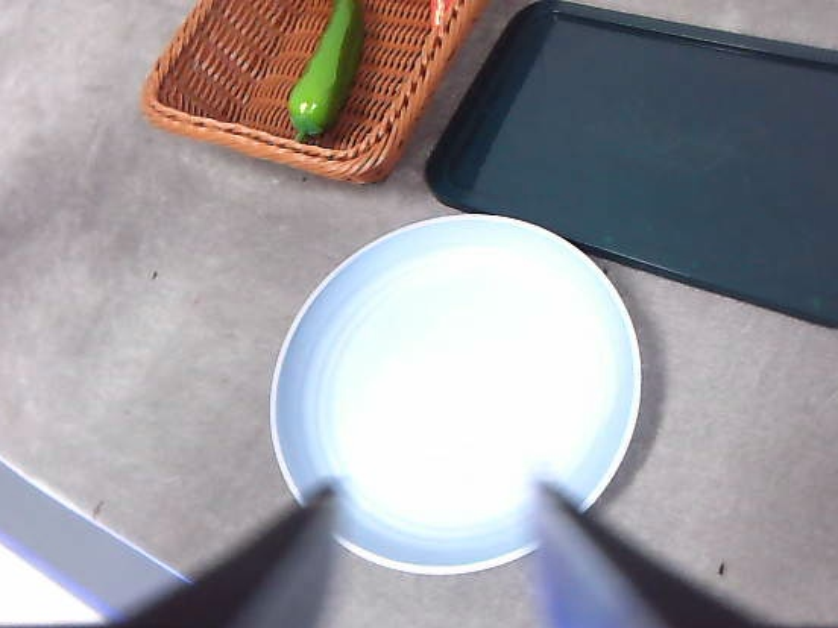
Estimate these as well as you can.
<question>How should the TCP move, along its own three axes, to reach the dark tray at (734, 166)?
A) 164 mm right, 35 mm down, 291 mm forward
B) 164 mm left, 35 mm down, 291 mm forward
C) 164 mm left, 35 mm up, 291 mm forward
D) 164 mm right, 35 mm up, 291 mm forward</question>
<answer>D</answer>
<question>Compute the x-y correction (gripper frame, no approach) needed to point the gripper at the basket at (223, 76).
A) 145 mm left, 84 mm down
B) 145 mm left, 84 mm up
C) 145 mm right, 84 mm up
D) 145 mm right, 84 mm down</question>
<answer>B</answer>
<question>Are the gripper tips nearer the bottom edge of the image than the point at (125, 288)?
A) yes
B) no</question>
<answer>A</answer>
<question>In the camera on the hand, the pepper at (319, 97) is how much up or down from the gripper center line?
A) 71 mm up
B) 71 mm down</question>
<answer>A</answer>
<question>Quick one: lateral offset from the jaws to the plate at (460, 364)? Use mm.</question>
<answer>13 mm right</answer>
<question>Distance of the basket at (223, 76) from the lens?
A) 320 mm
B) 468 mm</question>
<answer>B</answer>
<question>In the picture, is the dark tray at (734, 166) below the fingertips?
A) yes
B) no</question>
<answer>B</answer>
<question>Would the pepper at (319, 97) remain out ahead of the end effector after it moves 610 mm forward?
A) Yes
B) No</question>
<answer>B</answer>
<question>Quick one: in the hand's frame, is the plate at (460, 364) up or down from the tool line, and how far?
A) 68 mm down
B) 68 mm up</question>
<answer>A</answer>
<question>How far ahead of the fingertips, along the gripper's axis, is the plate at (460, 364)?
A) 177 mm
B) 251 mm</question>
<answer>B</answer>
